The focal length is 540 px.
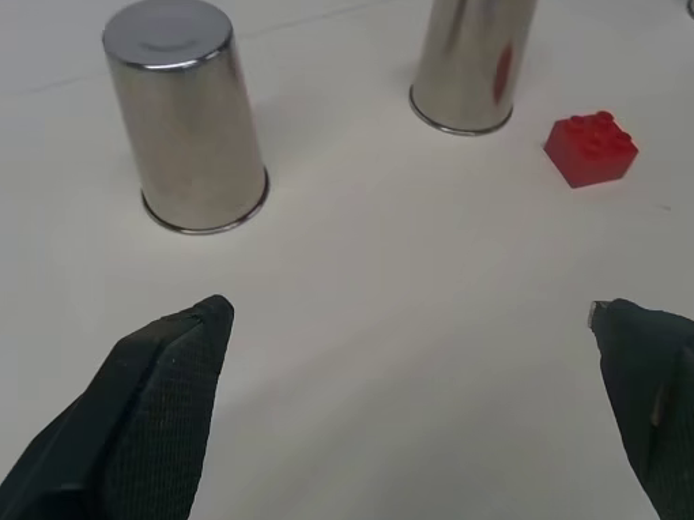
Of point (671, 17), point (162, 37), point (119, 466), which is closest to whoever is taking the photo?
point (119, 466)

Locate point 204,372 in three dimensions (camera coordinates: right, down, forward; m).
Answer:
(-0.023, 0.018, 0.088)

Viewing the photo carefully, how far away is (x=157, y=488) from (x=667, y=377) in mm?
70

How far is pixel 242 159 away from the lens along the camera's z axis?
0.23 metres

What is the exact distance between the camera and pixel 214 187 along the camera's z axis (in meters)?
0.23

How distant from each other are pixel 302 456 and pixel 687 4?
405mm

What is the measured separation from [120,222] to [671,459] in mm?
228

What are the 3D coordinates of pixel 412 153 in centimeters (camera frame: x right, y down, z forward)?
(3.3, -5.4, 27.1)

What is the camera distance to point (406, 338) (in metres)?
0.20

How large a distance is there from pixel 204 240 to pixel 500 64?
0.530ft

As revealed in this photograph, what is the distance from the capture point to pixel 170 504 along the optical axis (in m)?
0.07

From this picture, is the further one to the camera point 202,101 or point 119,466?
point 202,101

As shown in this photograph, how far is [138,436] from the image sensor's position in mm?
64

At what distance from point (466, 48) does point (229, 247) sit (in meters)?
0.14

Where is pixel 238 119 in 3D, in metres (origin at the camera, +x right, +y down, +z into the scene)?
(-0.042, -0.056, 0.214)

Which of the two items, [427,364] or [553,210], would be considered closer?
[427,364]

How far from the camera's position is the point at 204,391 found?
0.09 metres

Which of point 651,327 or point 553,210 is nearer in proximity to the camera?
point 651,327

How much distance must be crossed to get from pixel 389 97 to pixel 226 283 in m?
0.14

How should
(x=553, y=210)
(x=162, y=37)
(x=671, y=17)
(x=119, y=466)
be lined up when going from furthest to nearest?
(x=671, y=17) > (x=553, y=210) > (x=162, y=37) > (x=119, y=466)

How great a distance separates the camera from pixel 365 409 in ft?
0.59

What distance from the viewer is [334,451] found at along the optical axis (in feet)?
0.55

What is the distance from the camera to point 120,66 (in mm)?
185
